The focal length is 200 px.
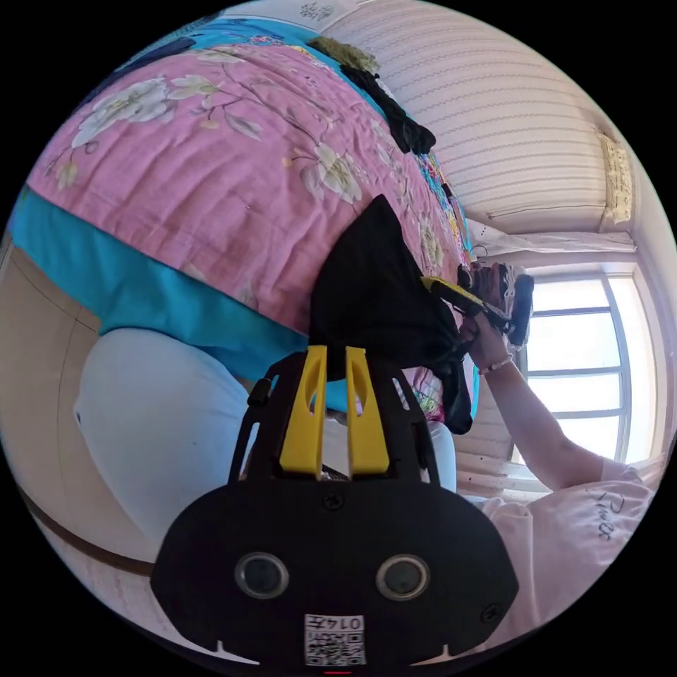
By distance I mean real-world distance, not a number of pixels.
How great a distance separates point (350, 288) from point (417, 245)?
31.4cm

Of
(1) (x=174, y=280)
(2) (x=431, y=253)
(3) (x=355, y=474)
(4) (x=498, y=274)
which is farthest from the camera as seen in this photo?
(4) (x=498, y=274)

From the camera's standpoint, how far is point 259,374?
196 millimetres

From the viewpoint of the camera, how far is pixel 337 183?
0.701 ft

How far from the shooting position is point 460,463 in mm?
1332

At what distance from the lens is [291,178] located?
16.4 cm

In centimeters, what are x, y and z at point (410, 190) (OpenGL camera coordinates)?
(19.7, 44.5, -44.6)

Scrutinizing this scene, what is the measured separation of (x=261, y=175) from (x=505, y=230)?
2596 millimetres

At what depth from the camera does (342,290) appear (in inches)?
8.73

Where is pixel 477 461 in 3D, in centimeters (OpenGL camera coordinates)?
(111.6, -94.7, -124.1)

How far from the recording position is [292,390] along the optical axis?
0.285 ft

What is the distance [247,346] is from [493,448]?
1880 mm

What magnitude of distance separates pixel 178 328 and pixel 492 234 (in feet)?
8.118

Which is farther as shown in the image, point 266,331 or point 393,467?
point 266,331

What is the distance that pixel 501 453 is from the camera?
3.740 feet

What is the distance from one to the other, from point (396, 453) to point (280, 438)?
1.68 inches

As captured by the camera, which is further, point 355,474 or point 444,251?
point 444,251

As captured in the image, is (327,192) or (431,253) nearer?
(327,192)

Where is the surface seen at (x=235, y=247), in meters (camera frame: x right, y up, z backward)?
(-0.086, 0.080, -0.137)

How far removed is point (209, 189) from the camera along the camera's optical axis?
4.32 inches

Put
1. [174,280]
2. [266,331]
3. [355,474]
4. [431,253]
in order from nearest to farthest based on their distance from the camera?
[355,474] → [174,280] → [266,331] → [431,253]

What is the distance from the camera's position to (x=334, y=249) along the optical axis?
0.690 feet

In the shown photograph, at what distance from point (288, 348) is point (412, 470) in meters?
0.161
